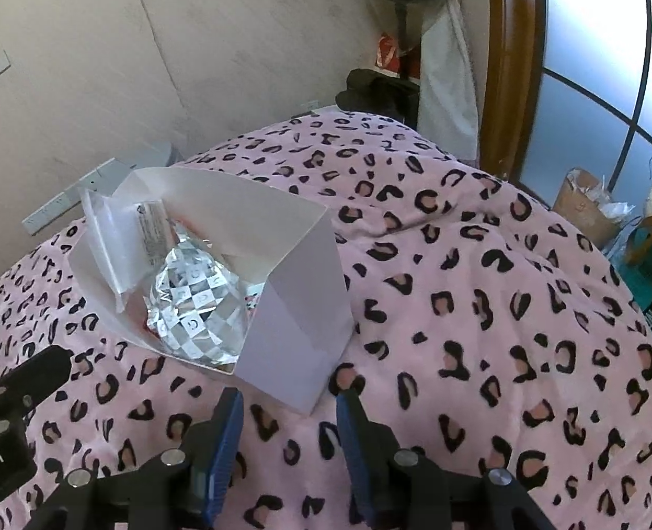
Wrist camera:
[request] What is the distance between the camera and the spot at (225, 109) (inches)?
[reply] 44.2 in
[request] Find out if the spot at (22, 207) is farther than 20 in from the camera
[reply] Yes
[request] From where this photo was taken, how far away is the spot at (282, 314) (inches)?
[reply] 6.8 in
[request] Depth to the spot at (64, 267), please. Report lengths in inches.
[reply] 17.2 in
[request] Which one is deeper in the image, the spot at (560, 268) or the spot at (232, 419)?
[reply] The spot at (560, 268)
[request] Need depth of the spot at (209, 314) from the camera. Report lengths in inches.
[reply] 6.7 in
